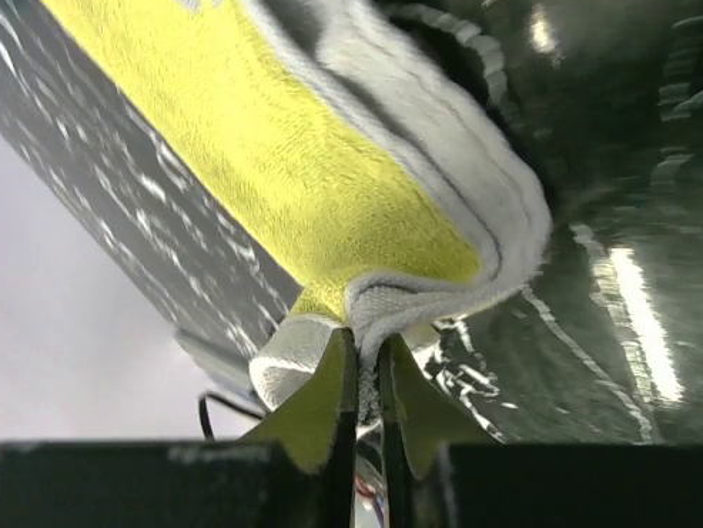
Question: distance camera point (56,417)
Answer in m. Roughly is fine. Reply in plain English.
Answer: Looks like 0.65 metres.

Question: Are the camera and point (281,211) separated by more than 0.1 metres? Write 1 for yes and 0 for no.
Answer: 1

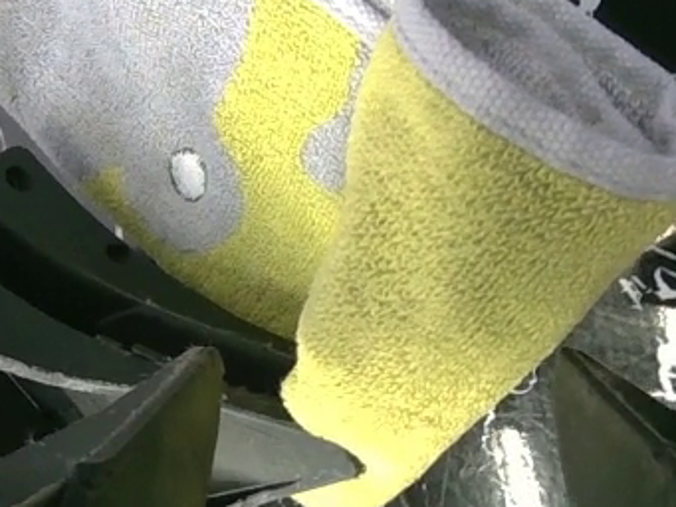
Question: distance camera point (215,189)
Answer in m. Roughly is fine. Reply in plain English.
Answer: Looks like 0.22 metres.

Question: Are the camera and point (490,430) separated by more than 0.43 metres? Write 1 for yes and 0 for no.
Answer: 0

